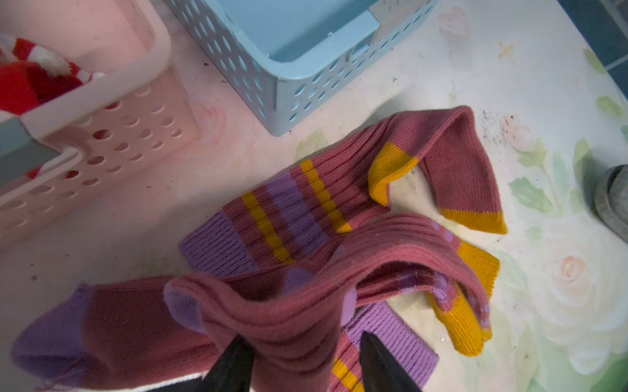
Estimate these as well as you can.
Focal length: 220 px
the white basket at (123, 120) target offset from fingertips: 89 mm to the left, 76 mm up, 51 mm forward
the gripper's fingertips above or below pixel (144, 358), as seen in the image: above
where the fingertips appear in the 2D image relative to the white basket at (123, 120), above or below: below
